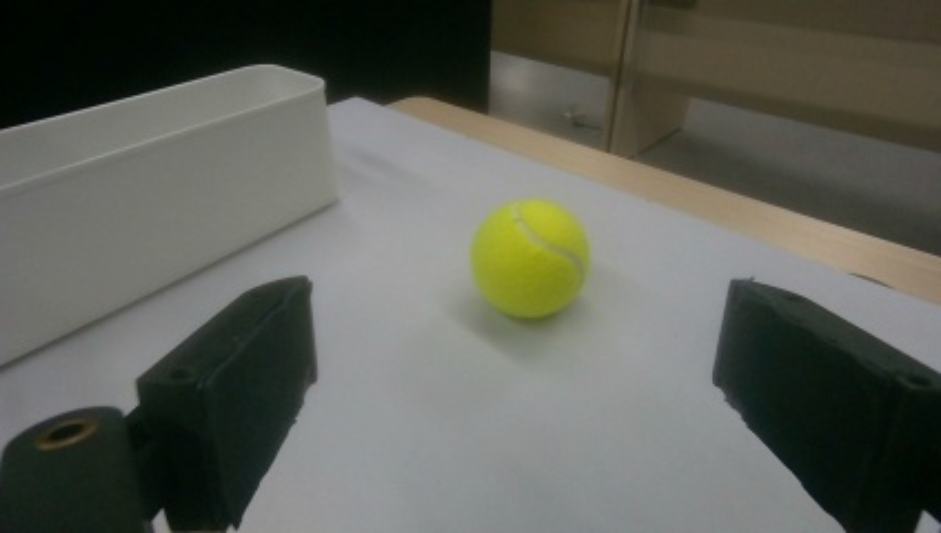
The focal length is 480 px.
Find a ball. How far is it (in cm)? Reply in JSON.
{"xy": [529, 260], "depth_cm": 25.0}
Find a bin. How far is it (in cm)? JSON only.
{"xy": [156, 187], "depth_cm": 28.7}
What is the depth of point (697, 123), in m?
2.197
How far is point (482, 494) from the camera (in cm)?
20.5
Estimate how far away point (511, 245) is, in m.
0.252
